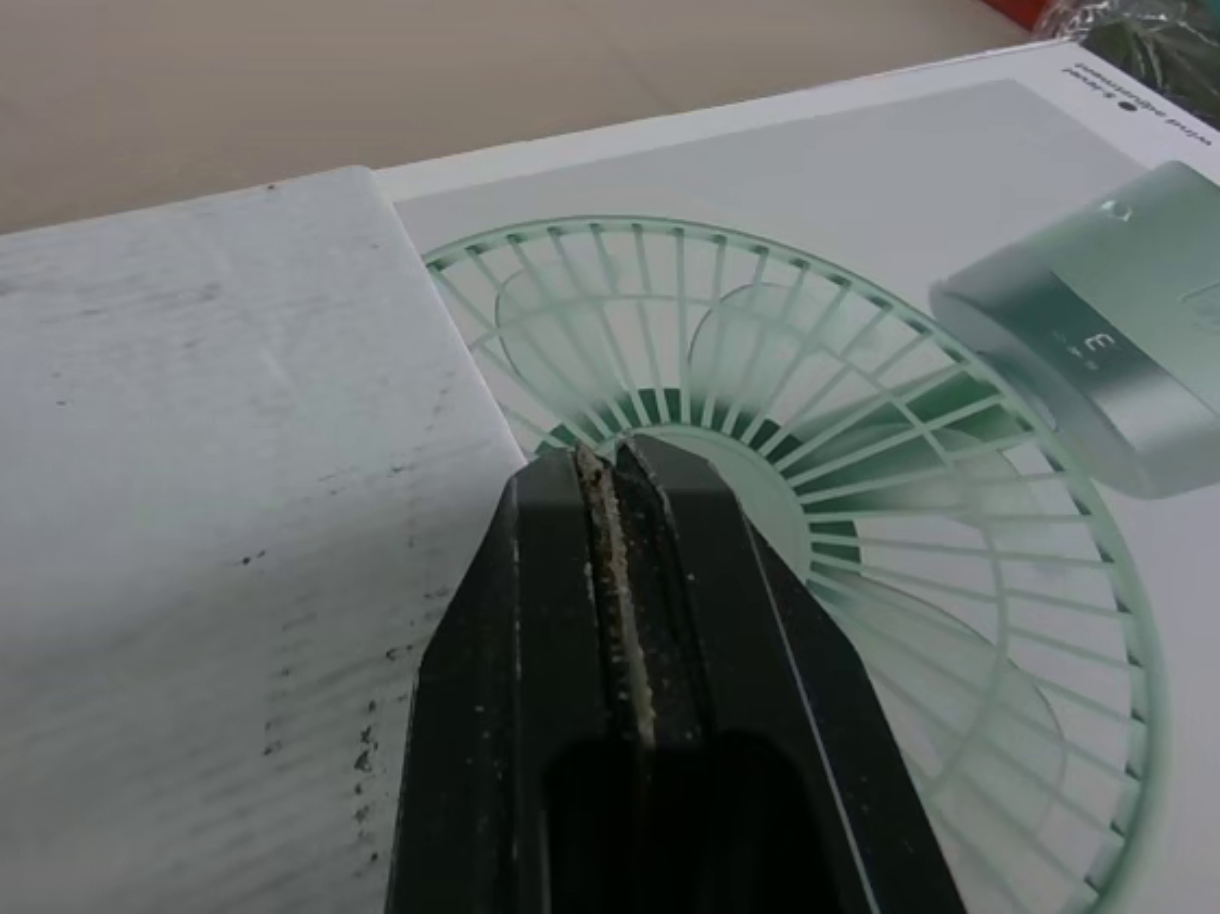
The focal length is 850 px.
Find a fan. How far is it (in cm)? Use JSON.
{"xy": [928, 506], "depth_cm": 11.1}
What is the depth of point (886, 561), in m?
0.105
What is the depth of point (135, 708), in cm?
8.1
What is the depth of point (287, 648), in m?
0.087
